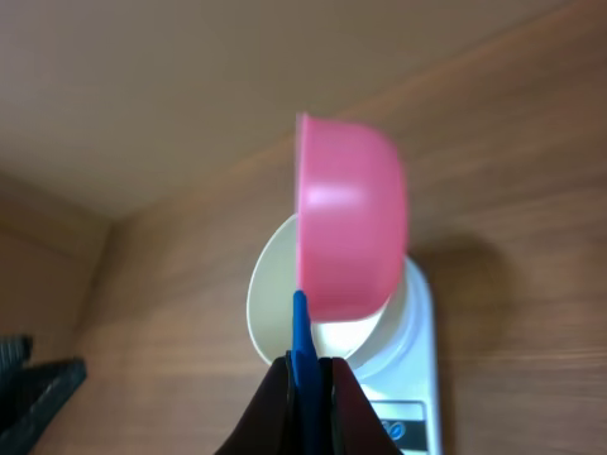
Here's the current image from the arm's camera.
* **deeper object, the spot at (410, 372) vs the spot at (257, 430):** spot at (410, 372)
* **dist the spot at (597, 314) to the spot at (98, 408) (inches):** 30.3
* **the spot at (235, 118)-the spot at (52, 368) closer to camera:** spot at (52, 368)
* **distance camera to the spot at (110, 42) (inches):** 21.8
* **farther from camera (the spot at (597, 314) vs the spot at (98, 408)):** spot at (98, 408)
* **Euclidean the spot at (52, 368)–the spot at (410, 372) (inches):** 11.0
